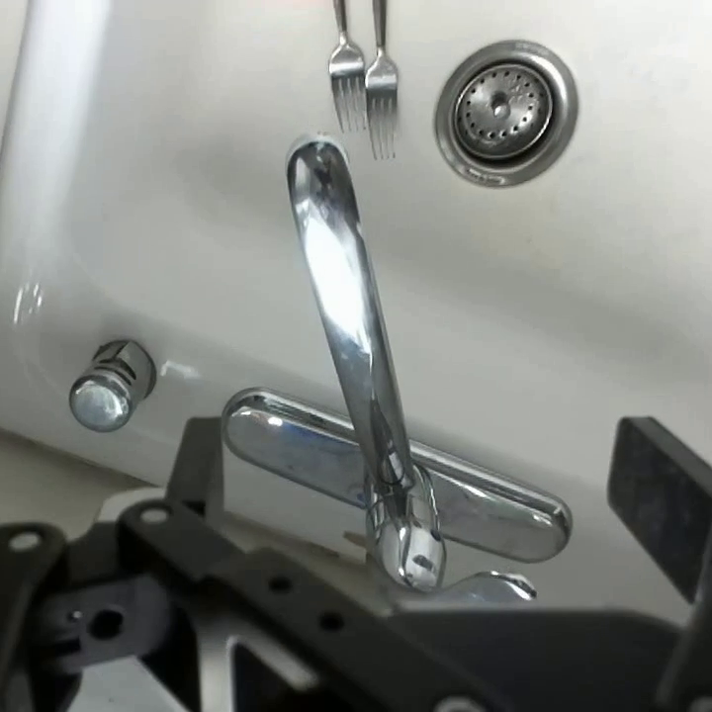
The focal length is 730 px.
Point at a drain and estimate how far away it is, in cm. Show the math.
Location: (507, 100)
Edges: (454, 72), (558, 155)
Apparent size = √((558 − 454)² + (155 − 72)²) = 133 px
Physical size ≈ 11.0 cm
Distance = focal length × physical size / apparent size = 730 × 11.0 / 133 = 60.4 cm
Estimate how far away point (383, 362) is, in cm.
35.0
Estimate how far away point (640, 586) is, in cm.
52.4
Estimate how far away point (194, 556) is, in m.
0.105
